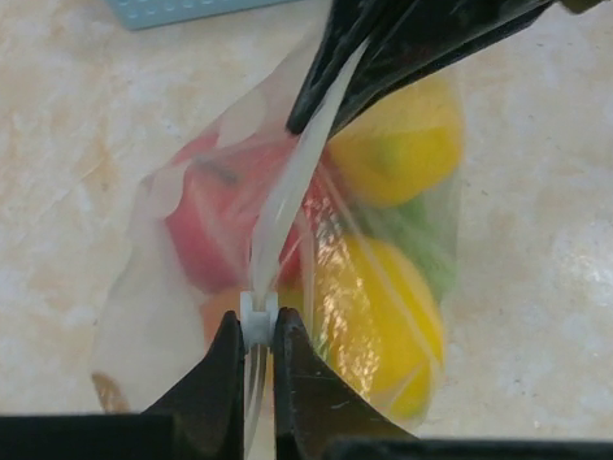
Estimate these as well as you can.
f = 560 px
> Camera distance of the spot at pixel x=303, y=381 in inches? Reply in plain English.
Looking through the camera, the spot at pixel x=303, y=381 is about 3.8 inches away.
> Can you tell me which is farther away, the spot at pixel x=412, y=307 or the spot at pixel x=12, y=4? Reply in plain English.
For the spot at pixel x=412, y=307 versus the spot at pixel x=12, y=4, the deeper object is the spot at pixel x=12, y=4.
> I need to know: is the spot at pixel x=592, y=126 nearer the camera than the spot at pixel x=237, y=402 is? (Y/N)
N
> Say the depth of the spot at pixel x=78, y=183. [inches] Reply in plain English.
From the look of it, the spot at pixel x=78, y=183 is 16.2 inches from the camera.
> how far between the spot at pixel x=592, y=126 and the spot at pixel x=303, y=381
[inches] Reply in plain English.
Measured point to point, the spot at pixel x=592, y=126 and the spot at pixel x=303, y=381 are 13.6 inches apart.
